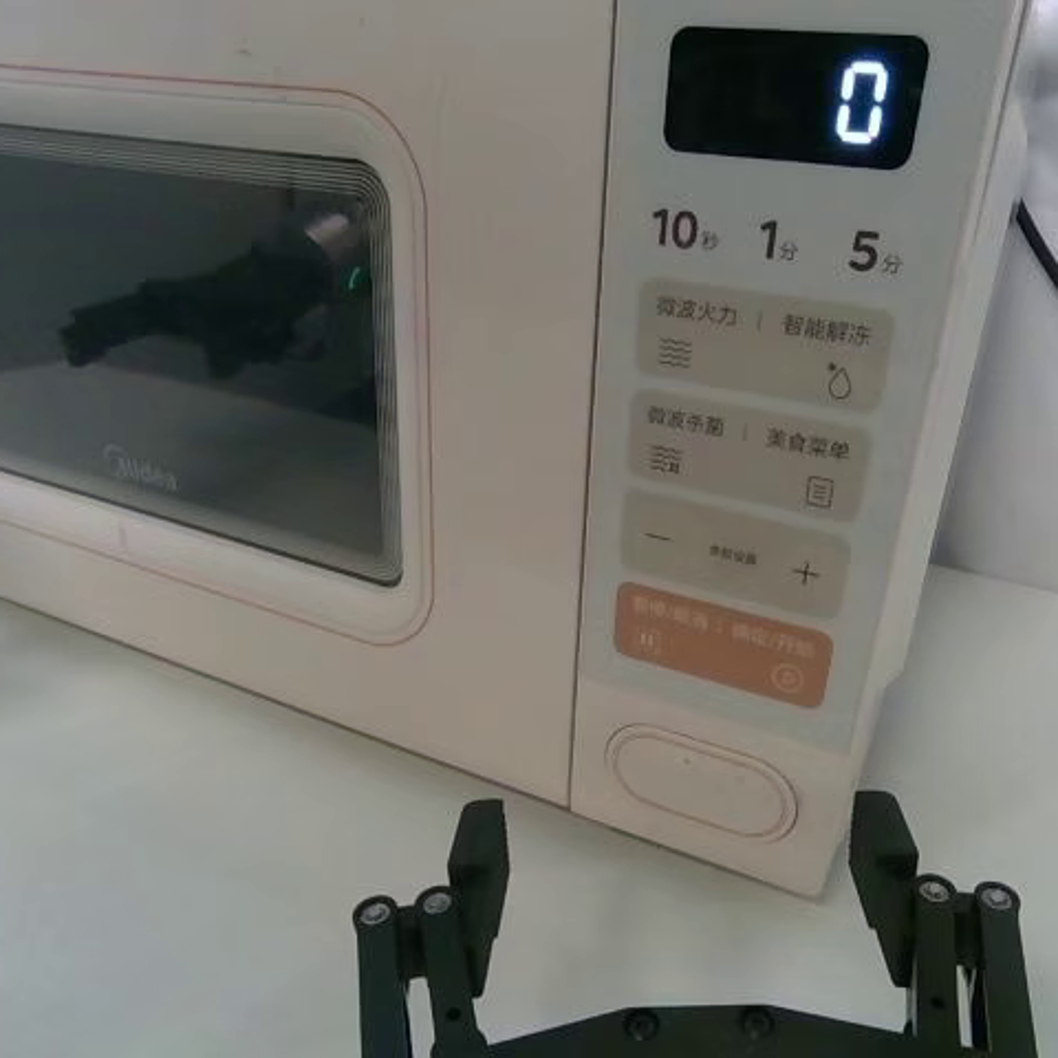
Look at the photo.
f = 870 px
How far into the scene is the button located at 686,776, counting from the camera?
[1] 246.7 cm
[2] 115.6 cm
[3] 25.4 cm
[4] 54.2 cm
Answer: 3
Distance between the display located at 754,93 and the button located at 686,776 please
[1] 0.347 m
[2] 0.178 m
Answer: 2
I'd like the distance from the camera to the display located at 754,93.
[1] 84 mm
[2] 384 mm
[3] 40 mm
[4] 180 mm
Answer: 4
